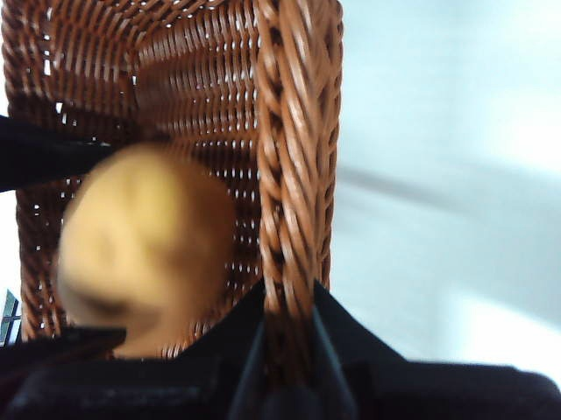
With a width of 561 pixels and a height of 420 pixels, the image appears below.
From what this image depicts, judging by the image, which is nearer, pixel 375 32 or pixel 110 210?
pixel 110 210

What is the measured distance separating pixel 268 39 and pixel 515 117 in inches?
6.46

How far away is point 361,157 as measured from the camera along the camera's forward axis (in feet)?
0.845

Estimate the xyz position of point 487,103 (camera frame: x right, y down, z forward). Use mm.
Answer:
(109, -57, 216)

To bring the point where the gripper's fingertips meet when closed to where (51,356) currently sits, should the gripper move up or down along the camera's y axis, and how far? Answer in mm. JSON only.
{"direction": "down", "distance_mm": 22}

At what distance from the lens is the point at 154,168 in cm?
15.2

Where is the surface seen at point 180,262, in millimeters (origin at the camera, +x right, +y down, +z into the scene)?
(-40, 20, 148)

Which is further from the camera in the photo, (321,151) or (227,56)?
(227,56)

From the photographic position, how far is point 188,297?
0.500 ft

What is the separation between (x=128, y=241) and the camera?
0.144 meters

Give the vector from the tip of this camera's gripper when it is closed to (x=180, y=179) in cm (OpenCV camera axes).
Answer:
(-4.2, -4.1, 3.0)

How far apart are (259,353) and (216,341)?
0.053ft

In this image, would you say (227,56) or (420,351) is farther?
(420,351)

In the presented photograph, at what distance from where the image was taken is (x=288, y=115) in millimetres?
99

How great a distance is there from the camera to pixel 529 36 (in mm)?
208

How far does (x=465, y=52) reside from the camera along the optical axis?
0.225m

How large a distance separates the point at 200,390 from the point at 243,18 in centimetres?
16.4

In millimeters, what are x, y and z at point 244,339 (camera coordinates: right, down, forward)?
(-9, 29, 88)

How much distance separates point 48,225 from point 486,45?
253 millimetres

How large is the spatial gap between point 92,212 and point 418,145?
0.179 m

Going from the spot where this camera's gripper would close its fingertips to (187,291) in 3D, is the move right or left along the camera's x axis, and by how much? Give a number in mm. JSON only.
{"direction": "left", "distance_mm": 39}

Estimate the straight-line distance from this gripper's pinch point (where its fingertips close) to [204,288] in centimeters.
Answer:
5.0

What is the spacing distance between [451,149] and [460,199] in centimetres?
3.0

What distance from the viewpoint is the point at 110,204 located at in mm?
147

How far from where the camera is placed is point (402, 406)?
0.053m

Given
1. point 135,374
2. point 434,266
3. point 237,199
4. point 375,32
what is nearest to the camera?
point 135,374

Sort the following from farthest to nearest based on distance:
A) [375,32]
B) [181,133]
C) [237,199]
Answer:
1. [375,32]
2. [181,133]
3. [237,199]
